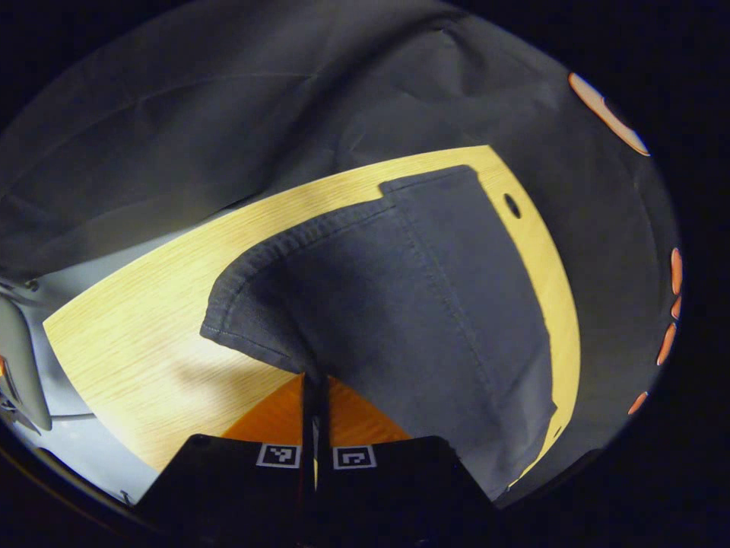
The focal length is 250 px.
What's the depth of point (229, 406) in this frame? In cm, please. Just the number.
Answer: 11.8
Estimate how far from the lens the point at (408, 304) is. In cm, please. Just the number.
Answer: 20.3
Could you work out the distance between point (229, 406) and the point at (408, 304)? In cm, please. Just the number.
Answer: 16.3
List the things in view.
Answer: Dark stitched fabric, wood-grain surface, gripper with orange fingers, two square black-and-white markers, dark creased backdrop
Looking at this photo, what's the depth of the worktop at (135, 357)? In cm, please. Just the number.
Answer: 9.4
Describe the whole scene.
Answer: A piece of dark, stitched fabric lies on a light wood-grain surface, with a gripper with orange fingers reaching in from the bottom edge. Dark, creased material surrounds much of the surface, and a pale area shows at the left. The view is rounded by a wide-angle lens, with black corners.
